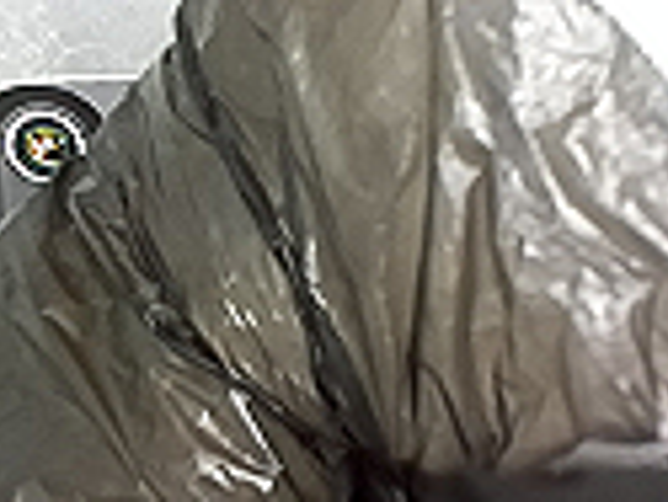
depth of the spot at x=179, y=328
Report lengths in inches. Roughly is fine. 5
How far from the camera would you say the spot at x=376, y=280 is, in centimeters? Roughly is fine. 12
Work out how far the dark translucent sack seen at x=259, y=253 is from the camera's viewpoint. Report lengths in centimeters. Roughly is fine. 13
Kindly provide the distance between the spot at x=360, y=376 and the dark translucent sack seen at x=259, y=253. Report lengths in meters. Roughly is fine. 0.04
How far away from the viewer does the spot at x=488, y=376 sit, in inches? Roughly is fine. 5
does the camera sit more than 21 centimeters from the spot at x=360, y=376 no
